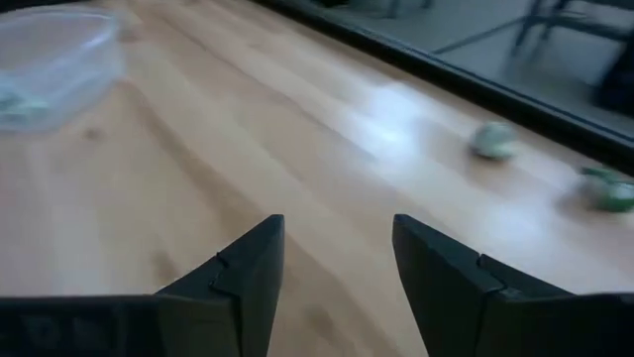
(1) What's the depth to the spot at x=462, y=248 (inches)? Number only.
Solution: 3.1
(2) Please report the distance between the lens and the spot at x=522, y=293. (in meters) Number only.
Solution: 0.058
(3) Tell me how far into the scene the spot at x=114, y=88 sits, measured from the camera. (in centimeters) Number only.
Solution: 29.8
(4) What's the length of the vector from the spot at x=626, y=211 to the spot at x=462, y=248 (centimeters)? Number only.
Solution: 19.8
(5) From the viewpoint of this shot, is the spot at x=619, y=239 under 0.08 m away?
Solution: Nope
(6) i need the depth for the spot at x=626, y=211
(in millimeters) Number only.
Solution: 199
